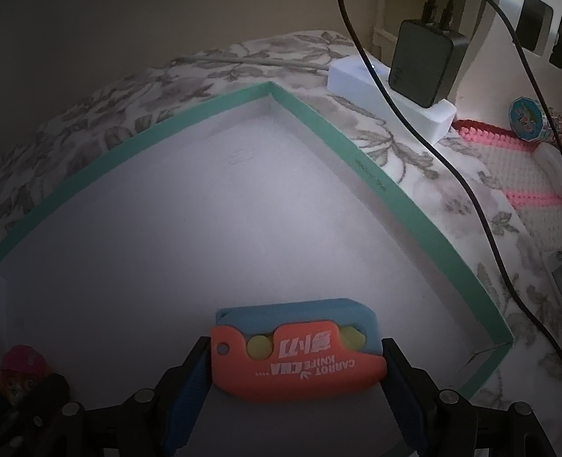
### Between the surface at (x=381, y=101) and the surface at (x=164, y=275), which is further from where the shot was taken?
surface at (x=381, y=101)

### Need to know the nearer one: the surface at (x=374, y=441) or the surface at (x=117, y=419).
surface at (x=117, y=419)

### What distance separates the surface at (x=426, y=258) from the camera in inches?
5.0

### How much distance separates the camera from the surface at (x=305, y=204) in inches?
6.3

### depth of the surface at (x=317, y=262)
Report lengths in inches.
5.5

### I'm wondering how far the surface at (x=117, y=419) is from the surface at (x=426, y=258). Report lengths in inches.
5.7

